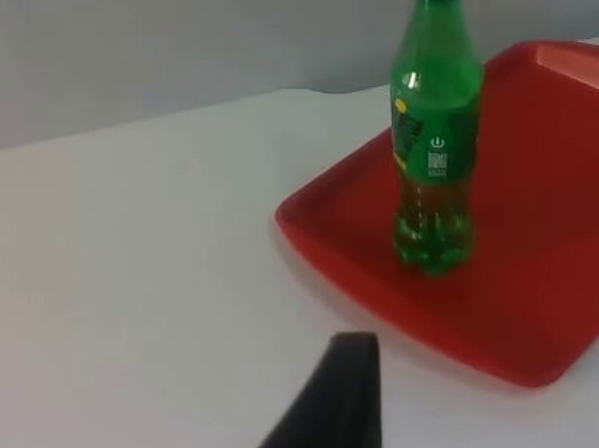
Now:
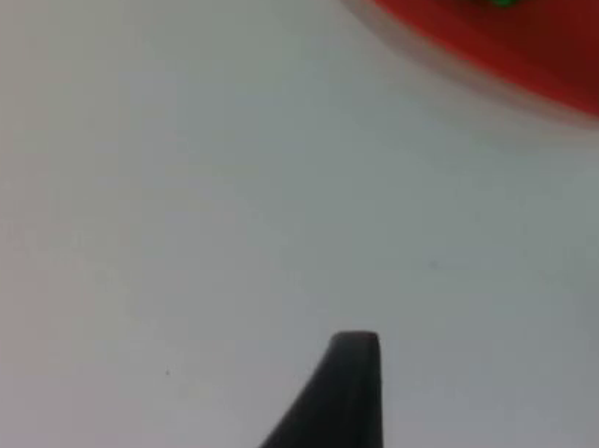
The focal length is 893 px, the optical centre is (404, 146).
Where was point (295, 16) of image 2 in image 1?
[248, 284]
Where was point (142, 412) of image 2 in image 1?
out of view
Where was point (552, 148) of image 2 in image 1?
[479, 416]
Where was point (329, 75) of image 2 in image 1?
[277, 342]
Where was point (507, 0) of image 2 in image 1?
[438, 272]
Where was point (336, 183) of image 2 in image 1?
out of view
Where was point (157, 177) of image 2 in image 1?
[112, 447]
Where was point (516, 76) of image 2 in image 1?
[445, 348]
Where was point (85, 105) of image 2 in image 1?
[48, 374]
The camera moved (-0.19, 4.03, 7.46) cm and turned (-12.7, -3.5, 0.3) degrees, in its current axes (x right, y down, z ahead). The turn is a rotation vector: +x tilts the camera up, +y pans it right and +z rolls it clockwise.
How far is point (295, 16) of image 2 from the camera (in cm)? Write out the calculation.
Same point in image 1: (248, 284)
Lens distortion: small
Corrected for the turn = (248, 284) rotated by (12.7, 3.5, -0.3) degrees = (305, 85)
Shift in y = 85 - 16 = 69 px
Pixels from centre = 85 - 146 = -61 px
Depth = (focal length · move down - pixels from centre · move ahead) / shift = (893 · 4.03 - (-61) · 7.46) / 69 = (3598.79 - (-455.06)) / 69 = 4053.85 / 69 = 58.8 cm
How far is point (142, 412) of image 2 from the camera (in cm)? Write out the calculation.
Same point in image 1: out of view, so can't triangulate
Depth ≈ 41.9 cm
